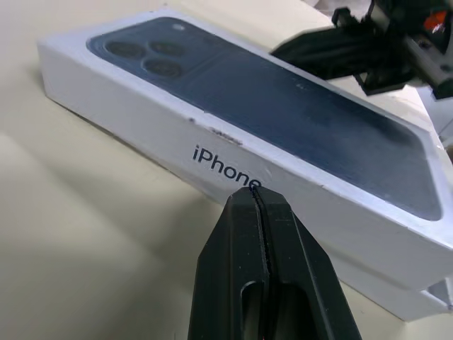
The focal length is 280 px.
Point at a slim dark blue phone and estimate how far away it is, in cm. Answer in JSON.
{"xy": [323, 127], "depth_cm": 12.2}
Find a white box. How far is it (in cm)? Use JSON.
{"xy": [391, 253], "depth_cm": 9.9}
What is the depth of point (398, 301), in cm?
11.0
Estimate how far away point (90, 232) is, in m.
0.093
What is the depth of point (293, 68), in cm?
16.3
